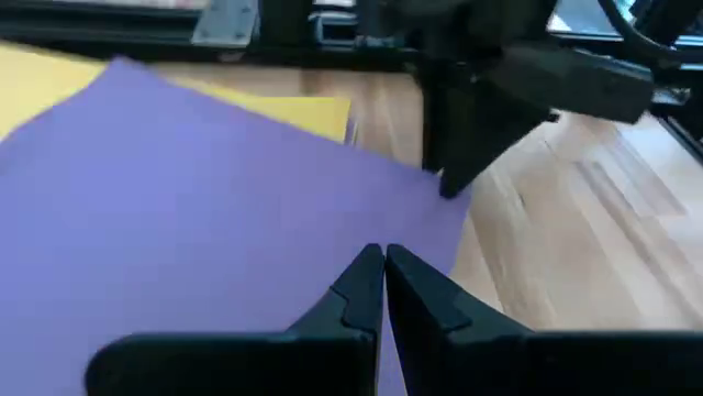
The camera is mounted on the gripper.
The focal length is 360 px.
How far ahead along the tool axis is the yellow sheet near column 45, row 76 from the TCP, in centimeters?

About 19.8 cm.

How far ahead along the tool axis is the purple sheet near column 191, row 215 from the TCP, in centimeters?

About 10.6 cm.

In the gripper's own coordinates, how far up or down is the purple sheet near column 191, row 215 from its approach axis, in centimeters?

It's 2.7 cm down in the gripper's frame.

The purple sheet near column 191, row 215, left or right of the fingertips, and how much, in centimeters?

Estimate: 11.1 cm to the left.

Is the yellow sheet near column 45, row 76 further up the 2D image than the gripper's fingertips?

Yes.

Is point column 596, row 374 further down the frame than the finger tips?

Yes.

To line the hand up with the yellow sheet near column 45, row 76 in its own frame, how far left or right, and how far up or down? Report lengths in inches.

Go 10.0 in to the left and 2.1 in up.

